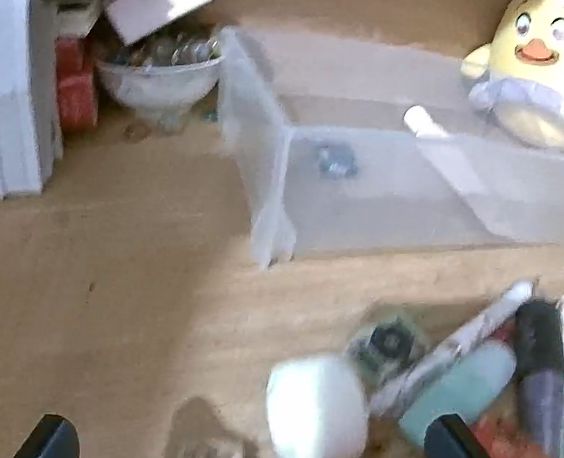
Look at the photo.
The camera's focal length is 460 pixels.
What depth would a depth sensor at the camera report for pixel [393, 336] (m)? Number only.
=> 0.191
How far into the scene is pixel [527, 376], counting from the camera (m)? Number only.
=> 0.177
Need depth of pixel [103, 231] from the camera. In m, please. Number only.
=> 0.236
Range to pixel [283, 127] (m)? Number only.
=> 0.184
